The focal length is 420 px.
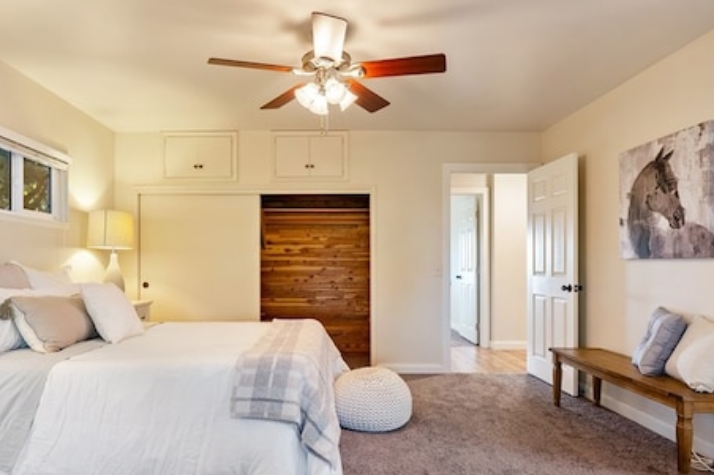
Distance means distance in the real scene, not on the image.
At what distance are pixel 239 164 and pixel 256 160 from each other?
0.18 meters

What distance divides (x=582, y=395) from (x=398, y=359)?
62.2 inches

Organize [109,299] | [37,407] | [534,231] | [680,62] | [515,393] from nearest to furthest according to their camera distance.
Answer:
[37,407], [109,299], [680,62], [515,393], [534,231]

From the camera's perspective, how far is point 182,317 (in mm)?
4107

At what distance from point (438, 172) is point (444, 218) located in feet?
1.55

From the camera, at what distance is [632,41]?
279cm

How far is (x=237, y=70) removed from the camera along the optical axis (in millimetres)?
2879

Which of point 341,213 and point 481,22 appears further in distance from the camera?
point 341,213

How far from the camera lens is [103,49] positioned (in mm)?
2544

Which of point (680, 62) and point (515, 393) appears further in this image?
point (515, 393)

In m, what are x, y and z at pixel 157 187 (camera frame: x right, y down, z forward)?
(-2.06, -0.51, 4.13)

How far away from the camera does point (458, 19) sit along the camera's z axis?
2436mm

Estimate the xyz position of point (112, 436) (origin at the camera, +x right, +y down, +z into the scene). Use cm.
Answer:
(-102, 83, 158)

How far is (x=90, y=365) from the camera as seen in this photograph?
1649mm

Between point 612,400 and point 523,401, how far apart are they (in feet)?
2.04

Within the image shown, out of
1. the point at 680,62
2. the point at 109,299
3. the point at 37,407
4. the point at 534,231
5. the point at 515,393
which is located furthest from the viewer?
the point at 534,231

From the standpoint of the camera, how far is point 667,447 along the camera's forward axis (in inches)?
104

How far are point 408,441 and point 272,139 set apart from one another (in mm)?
3041

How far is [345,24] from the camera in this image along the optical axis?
2.19m

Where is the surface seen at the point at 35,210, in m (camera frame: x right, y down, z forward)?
(-2.39, -0.20, 2.89)

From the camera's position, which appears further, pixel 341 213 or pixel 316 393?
pixel 341 213

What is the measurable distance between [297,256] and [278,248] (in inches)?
9.7

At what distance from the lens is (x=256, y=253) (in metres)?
4.22
